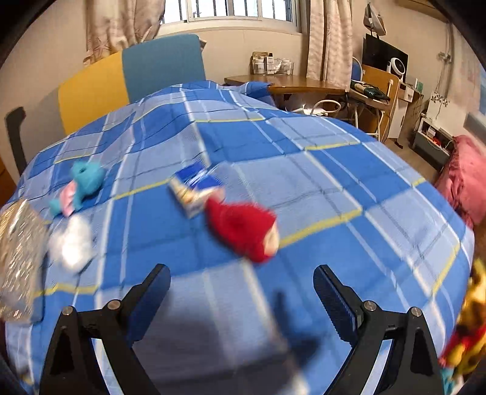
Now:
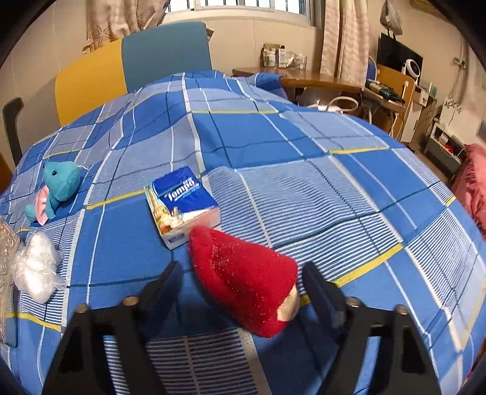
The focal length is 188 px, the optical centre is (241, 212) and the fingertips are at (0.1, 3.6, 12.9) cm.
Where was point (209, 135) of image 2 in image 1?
[211, 139]
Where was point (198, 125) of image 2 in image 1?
[201, 131]
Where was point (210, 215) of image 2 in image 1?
[218, 191]
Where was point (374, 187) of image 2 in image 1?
[339, 172]
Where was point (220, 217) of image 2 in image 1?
[225, 193]
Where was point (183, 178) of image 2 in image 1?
[196, 170]
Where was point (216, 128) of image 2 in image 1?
[215, 133]
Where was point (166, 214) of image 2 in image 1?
[188, 192]
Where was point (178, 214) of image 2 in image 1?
[198, 190]
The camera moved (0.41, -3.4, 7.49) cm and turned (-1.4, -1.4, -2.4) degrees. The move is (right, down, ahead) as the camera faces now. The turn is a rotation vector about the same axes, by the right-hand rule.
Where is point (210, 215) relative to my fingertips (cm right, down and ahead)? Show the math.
In image 1: (218, 191)
Lens distortion: small
Without the rotation = (218, 191) rotated by (1.4, 1.4, 2.4) degrees = (224, 186)
Shift in y = 186 - 215 = -29 px
Pixels from centre = 186 - 212 = -26 px
Depth = (focal length · move down - pixels from centre · move ahead) / shift = (188 · (-3.4) - (-26) · 7.49) / (-29) = (-639.2 - (-194.74)) / (-29) = -444.46 / (-29) = 15.3 cm
Right of the camera = (x - centre x) · depth / focal length = (210 - 241) · 15.3 / 188 = -2.5 cm
Down from the camera = (y - centre y) · depth / focal length = (215 - 212) · 15.3 / 188 = 0.2 cm
From the fingertips = (right, down, depth) - fingertips = (-2.5, 0.2, 15.3) - (0.1, 3.6, 12.9) = (-2.6, -3.4, 2.4) cm
Would the fingertips close on that exact spot? no
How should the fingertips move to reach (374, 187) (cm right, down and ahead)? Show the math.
In image 1: (339, 172)
Lens distortion: too large to triangulate
Estimated depth ≈ 18.9 cm
Right of the camera ≈ 16.7 cm
Down from the camera ≈ -3.1 cm
From the fingertips = (right, down, depth) - fingertips = (16.7, -3.1, 18.9) - (0.1, 3.6, 12.9) = (16.6, -6.7, 6.0) cm
Would the fingertips close on that exact spot? no
